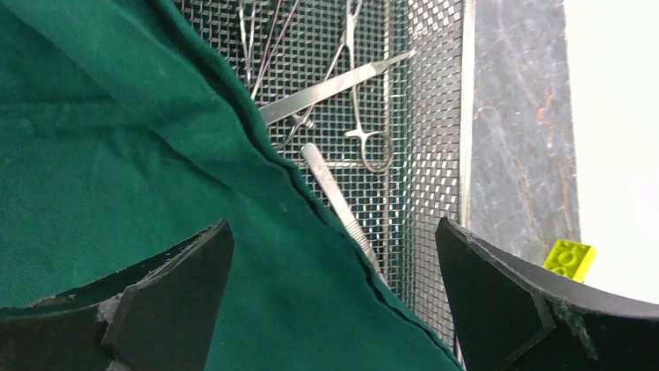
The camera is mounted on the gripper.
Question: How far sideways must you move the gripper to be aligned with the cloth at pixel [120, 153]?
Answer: left 10.4cm

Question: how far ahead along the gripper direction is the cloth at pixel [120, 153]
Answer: 4.8cm

